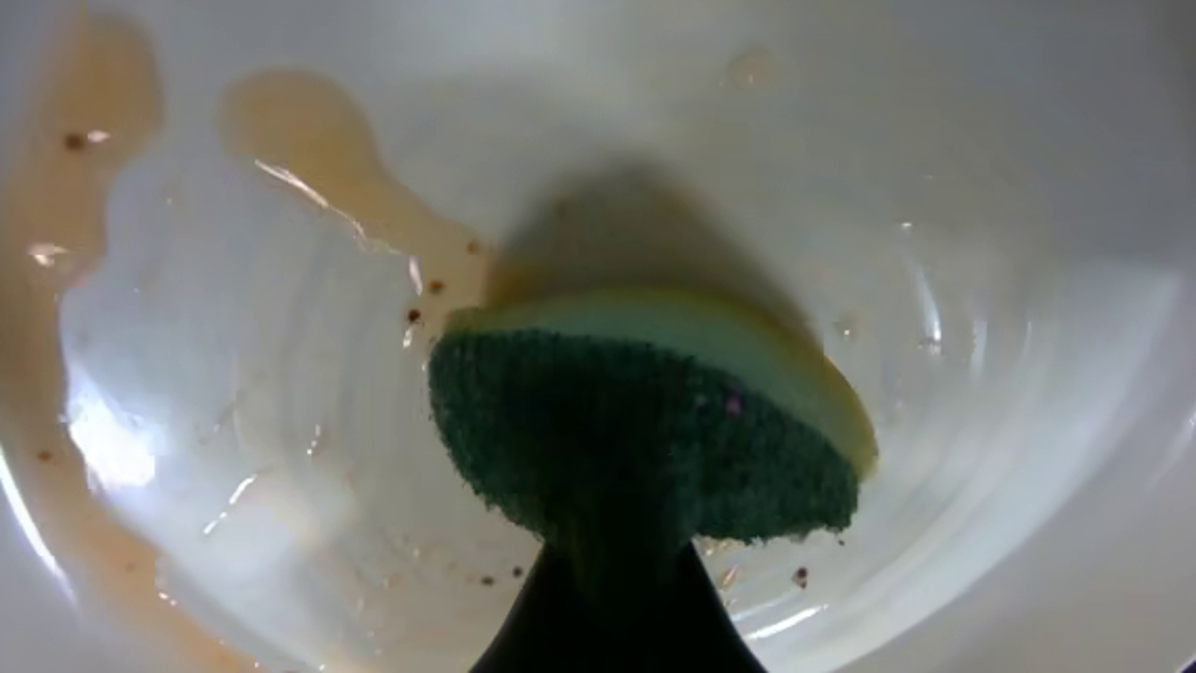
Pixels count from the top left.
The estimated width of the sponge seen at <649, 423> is 1.2 inches.
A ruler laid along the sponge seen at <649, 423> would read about 2.2 inches.
